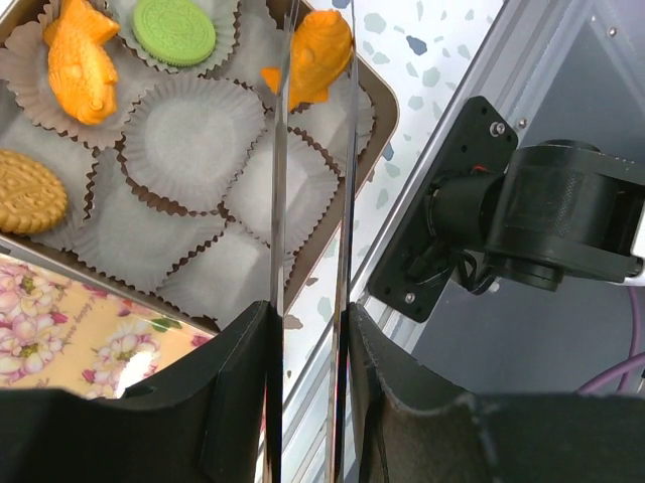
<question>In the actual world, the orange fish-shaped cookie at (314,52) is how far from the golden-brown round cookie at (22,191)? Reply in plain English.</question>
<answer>Roughly 0.157 metres in a straight line.</answer>
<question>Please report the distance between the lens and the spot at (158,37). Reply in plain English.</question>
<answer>The depth is 0.213 metres.</answer>
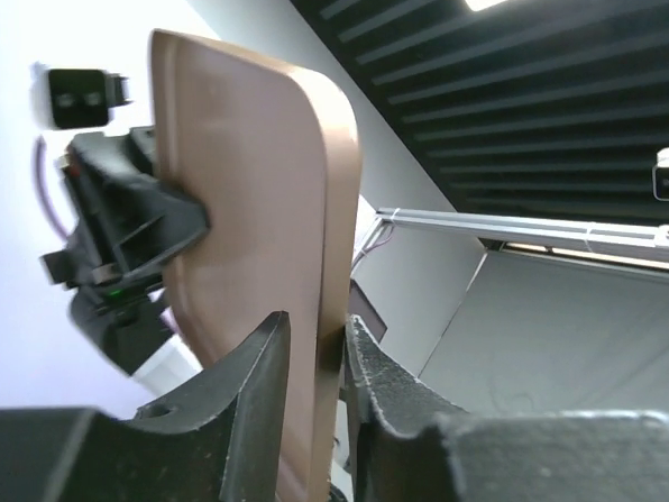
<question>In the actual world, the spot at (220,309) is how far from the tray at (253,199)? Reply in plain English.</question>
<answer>Roughly 0.089 metres in a straight line.</answer>
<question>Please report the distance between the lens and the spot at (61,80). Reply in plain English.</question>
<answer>The depth is 0.290 metres.</answer>
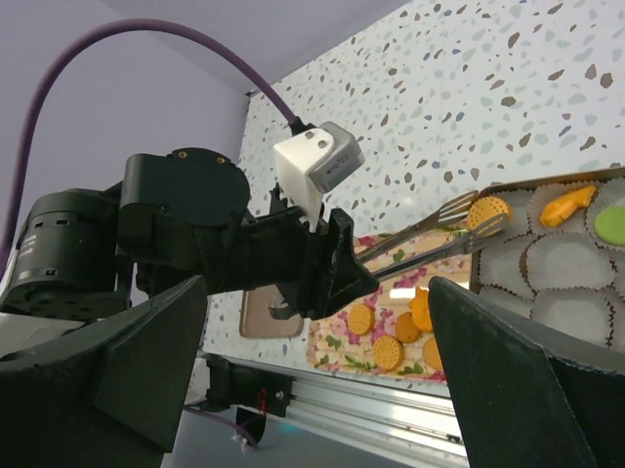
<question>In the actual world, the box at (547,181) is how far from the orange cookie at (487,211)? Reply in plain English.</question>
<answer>Roughly 0.071 metres in a straight line.</answer>
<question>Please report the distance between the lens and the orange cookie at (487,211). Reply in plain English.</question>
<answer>The depth is 0.469 metres.</answer>
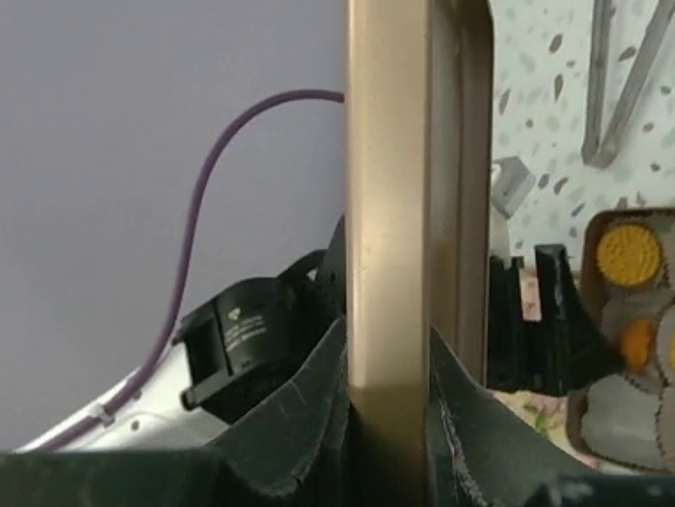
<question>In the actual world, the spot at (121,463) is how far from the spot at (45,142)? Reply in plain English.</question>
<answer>Roughly 0.847 metres in a straight line.</answer>
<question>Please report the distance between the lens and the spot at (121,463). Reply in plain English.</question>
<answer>The depth is 0.035 metres.</answer>
